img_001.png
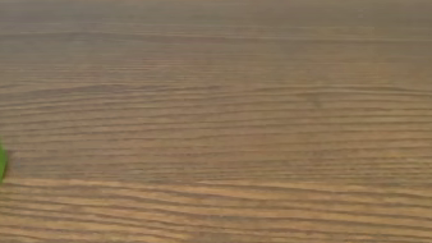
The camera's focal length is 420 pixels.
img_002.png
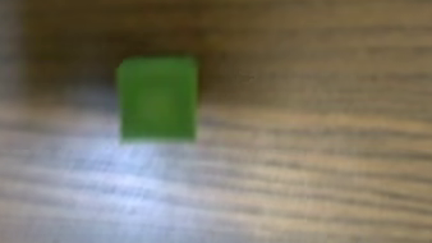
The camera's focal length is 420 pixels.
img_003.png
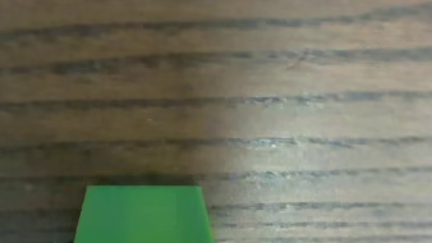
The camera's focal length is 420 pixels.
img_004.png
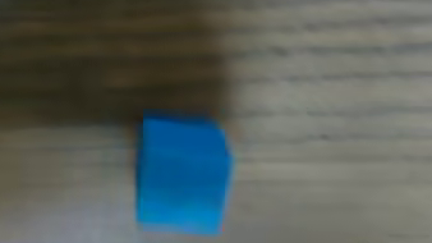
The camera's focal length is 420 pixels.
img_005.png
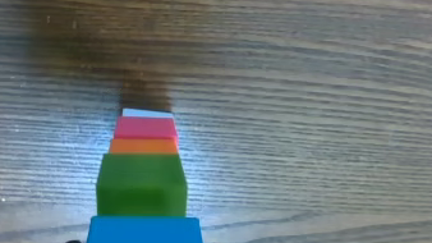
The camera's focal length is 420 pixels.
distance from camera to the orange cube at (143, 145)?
15.5 centimetres.
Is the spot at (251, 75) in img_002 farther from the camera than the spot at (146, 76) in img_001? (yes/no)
No.
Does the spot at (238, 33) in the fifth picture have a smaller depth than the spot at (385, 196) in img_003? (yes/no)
No.
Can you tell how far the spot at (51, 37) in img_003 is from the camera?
8.3 centimetres.
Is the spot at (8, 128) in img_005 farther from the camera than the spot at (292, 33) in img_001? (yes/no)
No.
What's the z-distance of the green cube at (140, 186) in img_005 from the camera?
12.1 centimetres.
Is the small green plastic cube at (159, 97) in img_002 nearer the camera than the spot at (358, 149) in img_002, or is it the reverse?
The small green plastic cube at (159, 97) in img_002.
